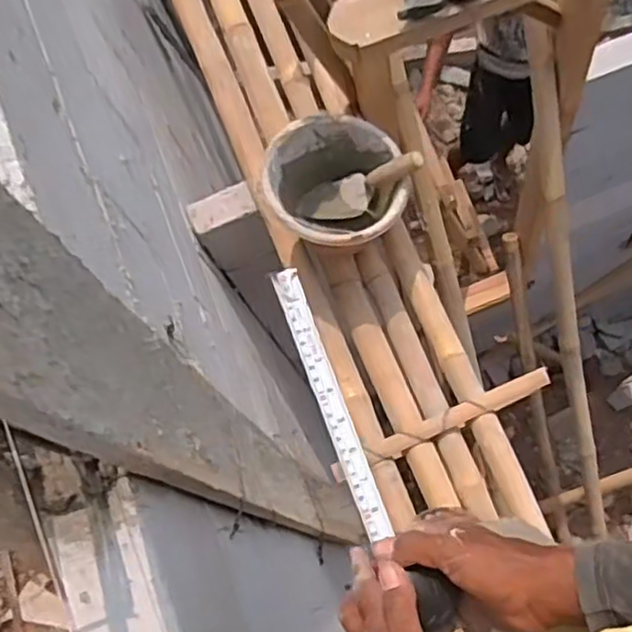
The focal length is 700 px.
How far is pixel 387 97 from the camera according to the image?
1.547m

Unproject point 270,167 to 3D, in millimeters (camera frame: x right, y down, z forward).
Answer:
(-68, -263, 1393)

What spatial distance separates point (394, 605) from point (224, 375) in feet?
3.001

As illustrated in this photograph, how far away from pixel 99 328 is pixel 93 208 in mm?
325

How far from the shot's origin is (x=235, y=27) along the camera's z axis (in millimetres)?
1767

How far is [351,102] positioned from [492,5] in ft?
1.244

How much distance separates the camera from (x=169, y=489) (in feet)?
2.174

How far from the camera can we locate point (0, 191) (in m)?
0.489

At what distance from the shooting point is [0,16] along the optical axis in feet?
2.916

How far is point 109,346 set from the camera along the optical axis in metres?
0.600

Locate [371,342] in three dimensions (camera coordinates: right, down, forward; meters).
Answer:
(0.125, 0.061, 1.452)

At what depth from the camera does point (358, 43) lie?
1288 millimetres

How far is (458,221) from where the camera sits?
9.086 ft

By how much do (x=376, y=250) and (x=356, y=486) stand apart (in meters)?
1.003

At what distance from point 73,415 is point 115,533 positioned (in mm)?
167

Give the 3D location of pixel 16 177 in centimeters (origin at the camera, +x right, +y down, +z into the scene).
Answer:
(-25.1, -11.2, 69.5)

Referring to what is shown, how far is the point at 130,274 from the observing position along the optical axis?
2.992ft
